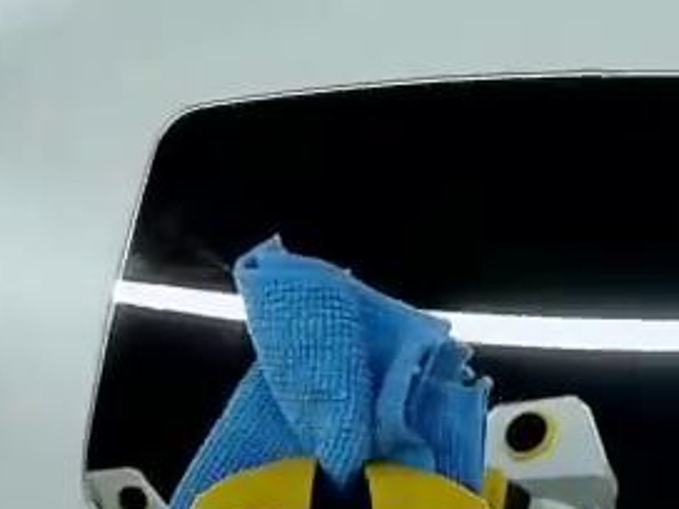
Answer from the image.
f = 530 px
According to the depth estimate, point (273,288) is twelve centimetres from the camera.
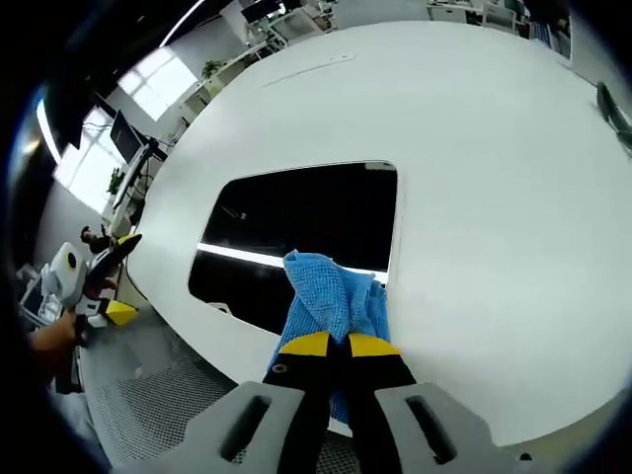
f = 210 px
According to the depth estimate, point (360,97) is twenty-four centimetres from the camera.
